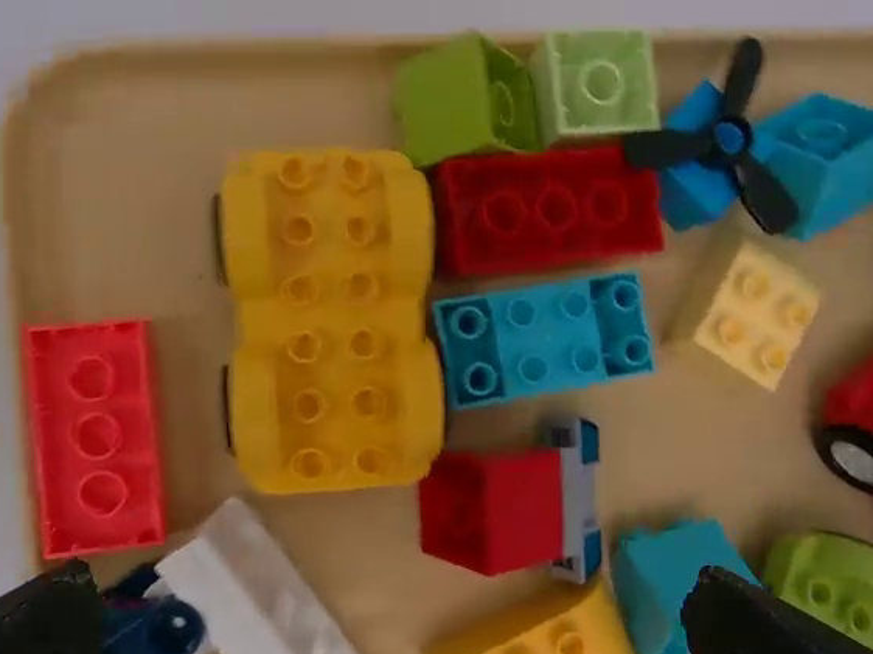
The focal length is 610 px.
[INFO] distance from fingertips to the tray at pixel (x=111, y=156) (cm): 16
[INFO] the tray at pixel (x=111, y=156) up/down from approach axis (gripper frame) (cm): up by 5
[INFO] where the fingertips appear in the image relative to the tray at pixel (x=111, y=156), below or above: below
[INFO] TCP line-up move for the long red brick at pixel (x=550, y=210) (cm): right by 5; up by 4
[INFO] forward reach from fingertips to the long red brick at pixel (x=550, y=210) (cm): 11
